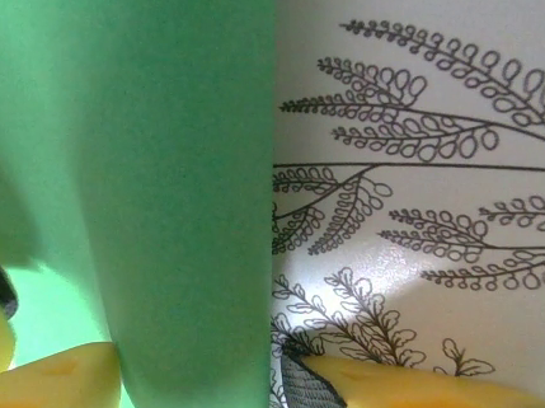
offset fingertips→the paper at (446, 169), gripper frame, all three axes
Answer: Right 1.1 inches, up 1.8 inches, back 0.6 inches
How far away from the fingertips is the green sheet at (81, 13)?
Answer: About 2.6 inches
